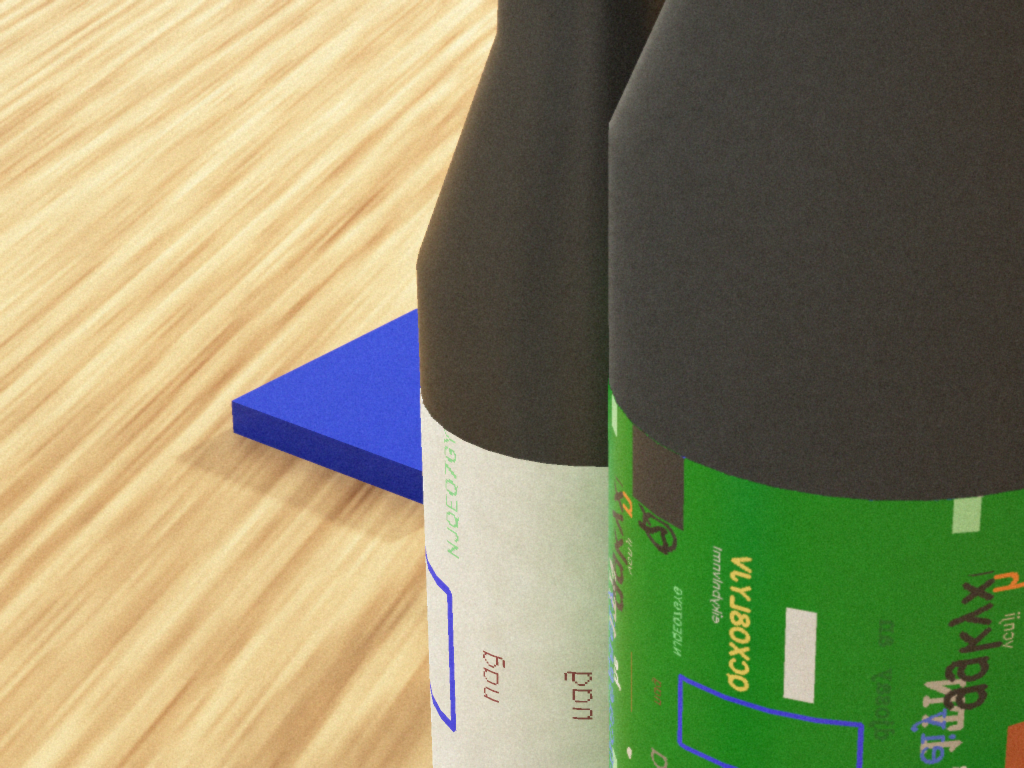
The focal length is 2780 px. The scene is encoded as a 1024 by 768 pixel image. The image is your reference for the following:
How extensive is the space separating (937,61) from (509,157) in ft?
0.356

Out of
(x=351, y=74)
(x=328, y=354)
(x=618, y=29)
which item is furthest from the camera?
(x=351, y=74)

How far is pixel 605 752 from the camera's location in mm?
465

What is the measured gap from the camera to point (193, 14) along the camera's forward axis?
1.022m

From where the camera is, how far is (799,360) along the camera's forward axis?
351mm

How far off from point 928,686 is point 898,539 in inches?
0.90

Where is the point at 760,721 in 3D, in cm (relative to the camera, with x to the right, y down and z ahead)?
(3.4, 4.6, 37.6)

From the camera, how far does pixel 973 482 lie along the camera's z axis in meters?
0.356

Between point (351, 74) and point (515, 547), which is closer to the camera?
point (515, 547)

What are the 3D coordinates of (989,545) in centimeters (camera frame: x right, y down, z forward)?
(6.2, 2.1, 36.1)

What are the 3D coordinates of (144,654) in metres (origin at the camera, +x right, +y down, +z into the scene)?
(-0.081, 0.060, 0.614)

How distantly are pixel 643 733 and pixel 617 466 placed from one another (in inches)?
1.55

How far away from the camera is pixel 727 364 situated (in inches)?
14.05

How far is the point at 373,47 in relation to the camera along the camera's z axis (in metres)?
0.985

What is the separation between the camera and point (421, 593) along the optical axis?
2.089ft

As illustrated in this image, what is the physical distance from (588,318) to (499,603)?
0.182 ft

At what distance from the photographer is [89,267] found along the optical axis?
811 mm

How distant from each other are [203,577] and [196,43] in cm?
38.7

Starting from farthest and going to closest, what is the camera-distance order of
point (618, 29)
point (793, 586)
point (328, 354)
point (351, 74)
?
1. point (351, 74)
2. point (328, 354)
3. point (618, 29)
4. point (793, 586)

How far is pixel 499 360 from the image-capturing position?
17.30 inches

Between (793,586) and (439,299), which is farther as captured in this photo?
(439,299)

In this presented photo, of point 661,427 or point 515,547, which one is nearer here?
point 661,427

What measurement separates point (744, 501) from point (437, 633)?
125 millimetres
